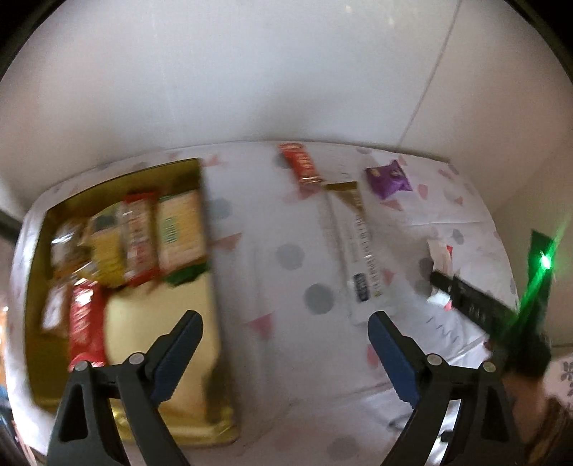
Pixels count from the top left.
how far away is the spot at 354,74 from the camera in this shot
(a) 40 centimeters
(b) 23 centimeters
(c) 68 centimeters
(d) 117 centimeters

(b)

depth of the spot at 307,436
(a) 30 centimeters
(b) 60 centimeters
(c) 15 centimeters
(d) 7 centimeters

(c)

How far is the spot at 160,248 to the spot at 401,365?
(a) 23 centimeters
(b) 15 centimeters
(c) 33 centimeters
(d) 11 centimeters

(a)

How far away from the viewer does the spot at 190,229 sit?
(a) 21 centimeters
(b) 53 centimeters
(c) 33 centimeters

(a)

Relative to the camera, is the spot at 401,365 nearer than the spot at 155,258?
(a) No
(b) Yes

(b)

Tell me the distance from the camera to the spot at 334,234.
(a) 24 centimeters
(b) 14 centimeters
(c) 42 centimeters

(a)

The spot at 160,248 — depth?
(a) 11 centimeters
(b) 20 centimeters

(b)

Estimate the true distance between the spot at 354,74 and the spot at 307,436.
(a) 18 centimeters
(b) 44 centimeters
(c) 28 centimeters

(b)

